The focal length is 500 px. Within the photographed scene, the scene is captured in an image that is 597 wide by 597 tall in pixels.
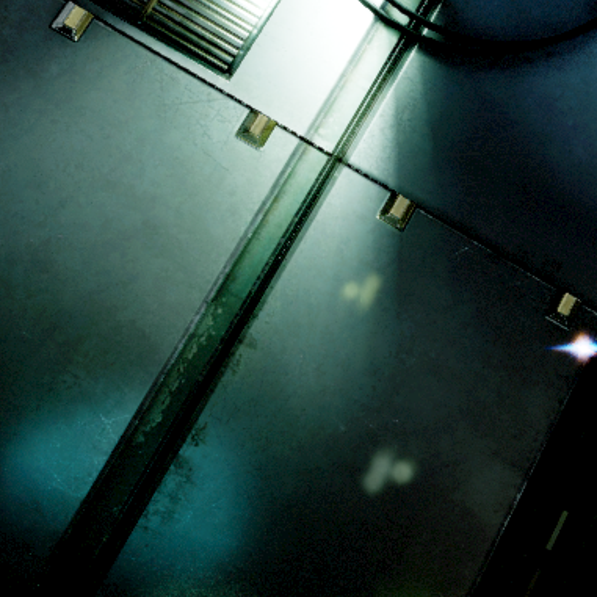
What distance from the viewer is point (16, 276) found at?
2557 mm

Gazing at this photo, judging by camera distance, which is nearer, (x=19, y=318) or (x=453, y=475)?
(x=453, y=475)

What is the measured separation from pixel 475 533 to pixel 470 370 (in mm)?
804

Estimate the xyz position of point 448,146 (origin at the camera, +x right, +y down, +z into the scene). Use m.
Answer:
(0.79, -0.77, 2.65)

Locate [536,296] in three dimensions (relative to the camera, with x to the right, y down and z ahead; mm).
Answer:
(1231, -7, 2463)

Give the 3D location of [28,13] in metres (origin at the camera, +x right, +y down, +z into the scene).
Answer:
(-1.25, -1.32, 2.83)

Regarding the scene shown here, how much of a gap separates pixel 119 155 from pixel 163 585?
6.63 feet

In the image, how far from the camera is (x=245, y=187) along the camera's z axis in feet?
8.60

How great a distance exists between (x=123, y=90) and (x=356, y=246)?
135 cm

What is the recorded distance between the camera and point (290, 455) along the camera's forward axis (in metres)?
2.34

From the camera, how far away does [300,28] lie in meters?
2.79

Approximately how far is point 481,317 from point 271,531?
147 cm

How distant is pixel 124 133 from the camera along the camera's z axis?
8.83 ft

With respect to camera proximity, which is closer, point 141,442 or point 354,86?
point 141,442

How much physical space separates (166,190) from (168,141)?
0.24 metres

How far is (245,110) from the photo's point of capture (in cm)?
271

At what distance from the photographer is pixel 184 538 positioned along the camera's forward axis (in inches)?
89.6

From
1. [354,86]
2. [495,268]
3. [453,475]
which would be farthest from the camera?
[354,86]

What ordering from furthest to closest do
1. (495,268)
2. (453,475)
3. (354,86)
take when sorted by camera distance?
(354,86) > (495,268) > (453,475)

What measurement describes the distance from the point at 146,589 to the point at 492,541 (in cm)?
164

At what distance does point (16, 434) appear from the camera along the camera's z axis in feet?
7.88

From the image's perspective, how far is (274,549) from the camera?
2.25 m

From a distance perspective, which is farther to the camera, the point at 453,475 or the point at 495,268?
the point at 495,268
